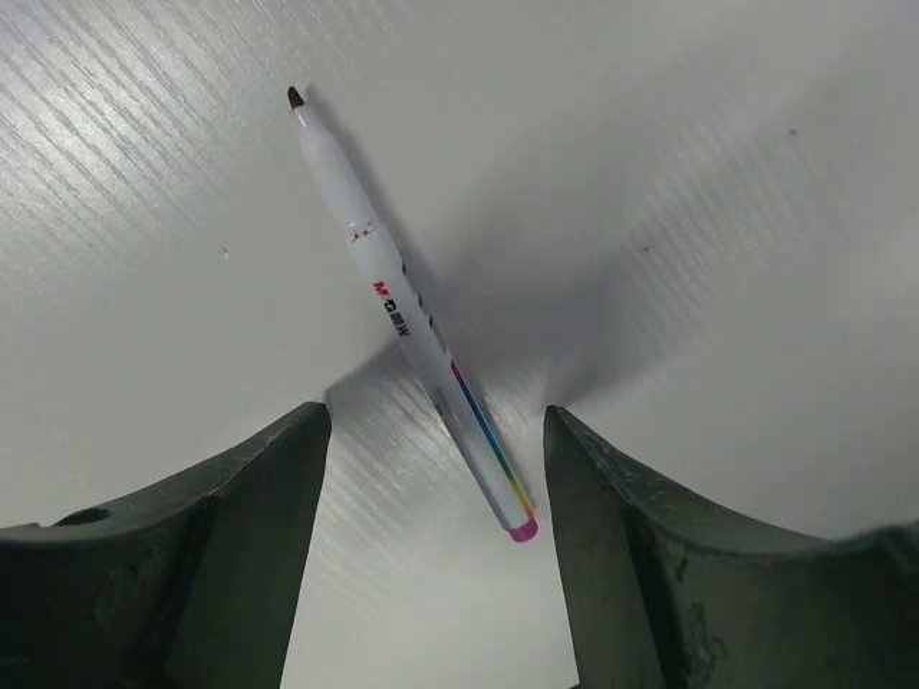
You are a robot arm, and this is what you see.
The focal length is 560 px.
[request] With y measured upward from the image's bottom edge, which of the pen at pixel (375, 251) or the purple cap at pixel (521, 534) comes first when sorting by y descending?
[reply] the pen
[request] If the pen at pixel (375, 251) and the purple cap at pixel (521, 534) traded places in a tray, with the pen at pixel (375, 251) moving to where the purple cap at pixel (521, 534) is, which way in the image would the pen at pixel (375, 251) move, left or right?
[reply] right
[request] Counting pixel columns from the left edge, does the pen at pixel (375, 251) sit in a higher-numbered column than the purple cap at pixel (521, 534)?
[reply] no
